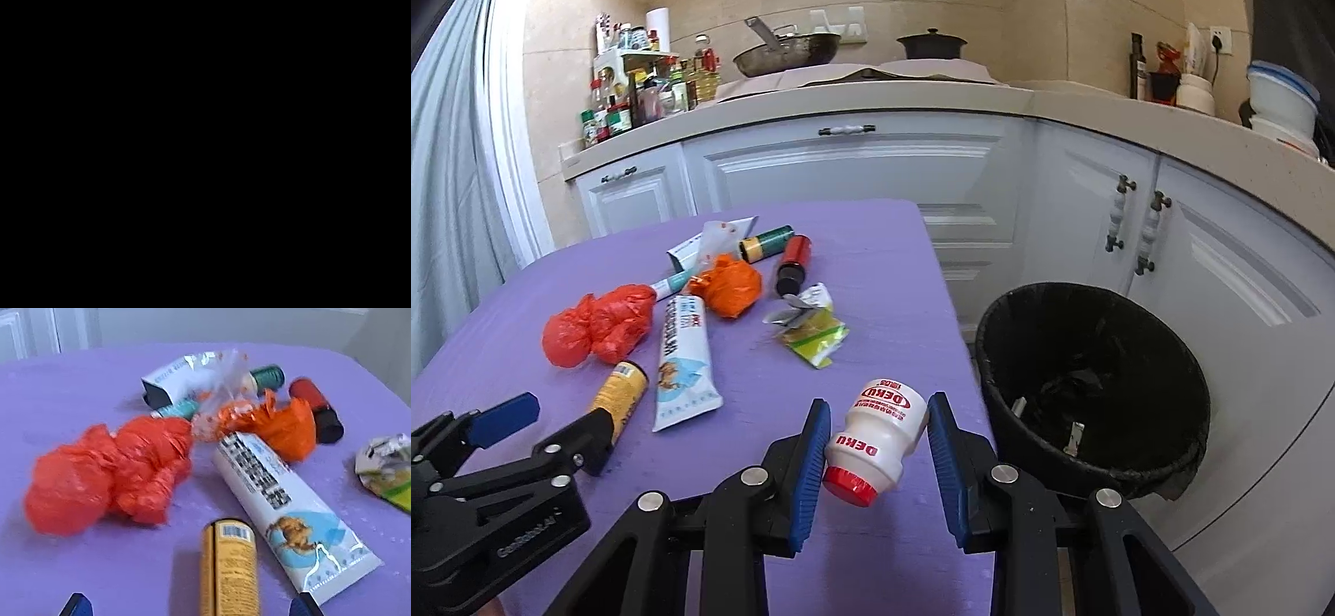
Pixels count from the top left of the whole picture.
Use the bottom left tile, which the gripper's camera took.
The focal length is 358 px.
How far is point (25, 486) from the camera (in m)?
0.209
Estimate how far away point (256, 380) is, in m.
0.278
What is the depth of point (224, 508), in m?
0.189
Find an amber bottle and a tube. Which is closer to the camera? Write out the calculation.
Amber bottle: pixel (229, 600), depth ≈ 12.3 cm
Tube: pixel (293, 510), depth ≈ 16.1 cm
Comparison: 12.3 < 16.1
Closer to the camera: amber bottle
